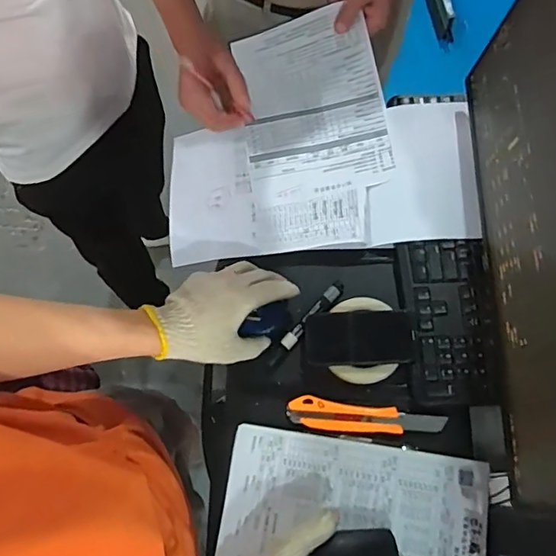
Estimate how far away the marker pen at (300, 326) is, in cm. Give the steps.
Edge pixels: (341, 283), (268, 364)
Real size across the line of sight ≈ 13.8 cm
Size in pixels = √((341 - 268)² + (364 - 283)²) = 109 px
Focal length ≈ 490 px
Depth = focal length × real size / size in pixels = 490 × 13.8 / 109 = 62.0 cm
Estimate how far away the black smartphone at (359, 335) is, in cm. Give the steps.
Edge pixels: (304, 339), (413, 337)
Real size across the line of sight ≈ 13.5 cm
Size in pixels = √((413 - 304)² + (339 - 337)²) = 109 px
Depth = focal length × real size / size in pixels = 490 × 13.5 / 109 = 60.7 cm
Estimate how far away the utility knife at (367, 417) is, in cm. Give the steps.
Edge pixels: (286, 409), (441, 431)
Real size across the line of sight ≈ 18.7 cm
Size in pixels = √((441 - 286)² + (431 - 409)²) = 157 px
Depth = focal length × real size / size in pixels = 490 × 18.7 / 157 = 58.4 cm
